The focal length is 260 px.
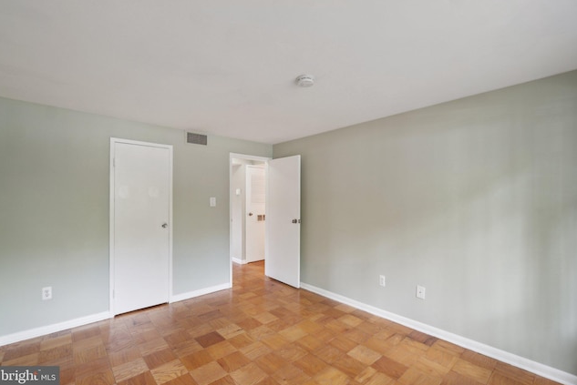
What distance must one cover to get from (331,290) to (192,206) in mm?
2248

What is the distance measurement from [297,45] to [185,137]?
245 centimetres

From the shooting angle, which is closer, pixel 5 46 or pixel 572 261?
pixel 5 46

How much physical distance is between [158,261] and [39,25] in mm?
2647

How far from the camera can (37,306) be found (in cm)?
257

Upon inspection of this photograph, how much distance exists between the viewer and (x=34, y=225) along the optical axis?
2.55 metres

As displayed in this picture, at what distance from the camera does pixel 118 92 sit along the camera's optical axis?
2.31 metres

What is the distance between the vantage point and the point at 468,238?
241 centimetres

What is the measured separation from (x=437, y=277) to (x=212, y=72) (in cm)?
276

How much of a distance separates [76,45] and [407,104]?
8.89 feet

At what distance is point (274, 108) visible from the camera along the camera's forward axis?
108 inches

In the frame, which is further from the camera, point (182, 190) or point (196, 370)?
point (182, 190)

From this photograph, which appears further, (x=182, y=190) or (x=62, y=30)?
(x=182, y=190)

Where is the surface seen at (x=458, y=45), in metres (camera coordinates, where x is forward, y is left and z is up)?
(1.62, -1.06, 0.91)

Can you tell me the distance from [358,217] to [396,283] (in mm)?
863

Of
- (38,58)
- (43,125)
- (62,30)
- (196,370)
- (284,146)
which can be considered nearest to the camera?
(62,30)

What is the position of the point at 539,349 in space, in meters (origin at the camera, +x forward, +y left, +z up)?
(2.05, -1.97, -1.24)

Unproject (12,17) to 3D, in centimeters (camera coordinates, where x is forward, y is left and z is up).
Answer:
(136, 144, 92)

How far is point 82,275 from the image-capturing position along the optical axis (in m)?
2.81

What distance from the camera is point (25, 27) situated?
1440 millimetres

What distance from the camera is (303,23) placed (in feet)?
4.62

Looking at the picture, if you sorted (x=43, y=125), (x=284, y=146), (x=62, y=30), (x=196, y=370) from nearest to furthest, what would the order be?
(x=62, y=30) < (x=196, y=370) < (x=43, y=125) < (x=284, y=146)

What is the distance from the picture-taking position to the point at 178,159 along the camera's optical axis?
3.51m
